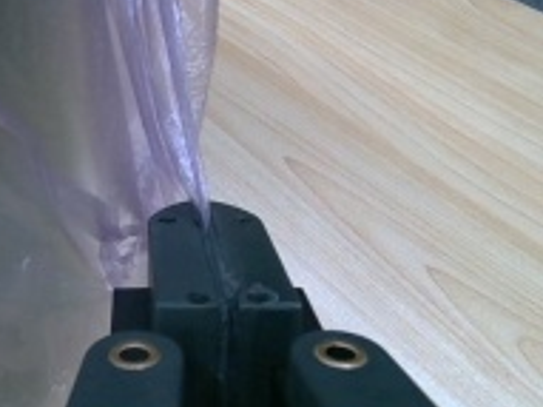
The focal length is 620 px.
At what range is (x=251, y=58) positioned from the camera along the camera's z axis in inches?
12.83

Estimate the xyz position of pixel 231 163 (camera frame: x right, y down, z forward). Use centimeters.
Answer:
(-1.9, -1.8, 28.0)

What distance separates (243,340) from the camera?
80 mm

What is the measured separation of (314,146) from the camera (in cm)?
29.2

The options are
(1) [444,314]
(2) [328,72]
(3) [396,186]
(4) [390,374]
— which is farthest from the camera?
(2) [328,72]

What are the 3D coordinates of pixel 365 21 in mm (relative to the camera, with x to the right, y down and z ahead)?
(49, -99, 353)

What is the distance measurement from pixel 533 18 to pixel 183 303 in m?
0.34

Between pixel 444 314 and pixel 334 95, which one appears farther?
pixel 334 95

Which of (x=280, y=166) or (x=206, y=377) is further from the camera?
(x=280, y=166)

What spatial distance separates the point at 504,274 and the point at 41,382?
7.04 inches

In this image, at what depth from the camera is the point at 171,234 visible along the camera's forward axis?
10.7cm

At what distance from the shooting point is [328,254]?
25.6 centimetres

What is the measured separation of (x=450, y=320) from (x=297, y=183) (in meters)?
0.08

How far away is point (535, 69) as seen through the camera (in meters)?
0.34

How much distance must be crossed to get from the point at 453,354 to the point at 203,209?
0.14m

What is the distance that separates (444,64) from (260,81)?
0.311 ft

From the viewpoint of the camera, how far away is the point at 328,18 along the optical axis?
0.35 meters

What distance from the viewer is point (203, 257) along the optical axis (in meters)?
0.09

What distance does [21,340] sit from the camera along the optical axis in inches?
7.95

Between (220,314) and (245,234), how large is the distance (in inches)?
1.19

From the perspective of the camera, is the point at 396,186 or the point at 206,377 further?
the point at 396,186

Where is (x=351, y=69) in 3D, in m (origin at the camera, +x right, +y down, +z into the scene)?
(0.038, -0.068, 0.327)

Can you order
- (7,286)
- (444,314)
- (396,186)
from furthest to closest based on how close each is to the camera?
(396,186)
(444,314)
(7,286)
